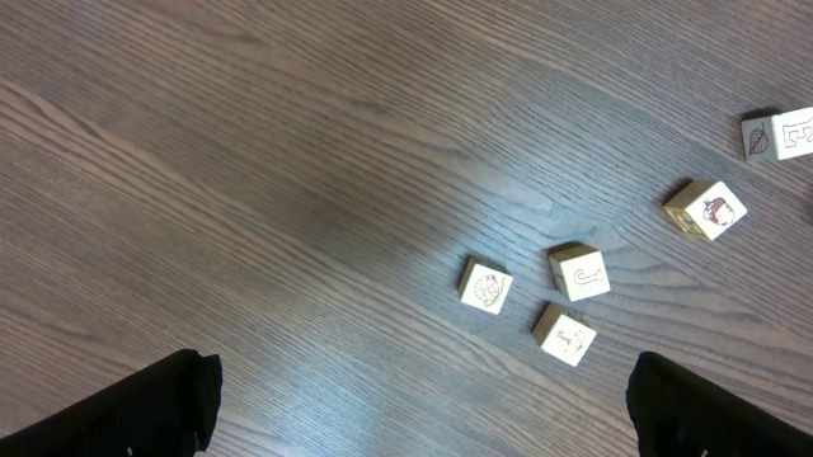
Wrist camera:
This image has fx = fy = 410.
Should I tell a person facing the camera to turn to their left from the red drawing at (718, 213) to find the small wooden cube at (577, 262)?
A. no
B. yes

A.

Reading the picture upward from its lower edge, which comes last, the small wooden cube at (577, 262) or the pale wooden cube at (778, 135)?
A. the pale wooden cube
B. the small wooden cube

A.

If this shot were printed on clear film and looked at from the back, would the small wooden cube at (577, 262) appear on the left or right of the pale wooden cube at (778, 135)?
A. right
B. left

A.

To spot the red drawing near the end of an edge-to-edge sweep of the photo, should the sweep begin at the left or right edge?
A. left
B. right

A.

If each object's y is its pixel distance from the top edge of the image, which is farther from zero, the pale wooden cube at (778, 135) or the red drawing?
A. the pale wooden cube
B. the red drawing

B.

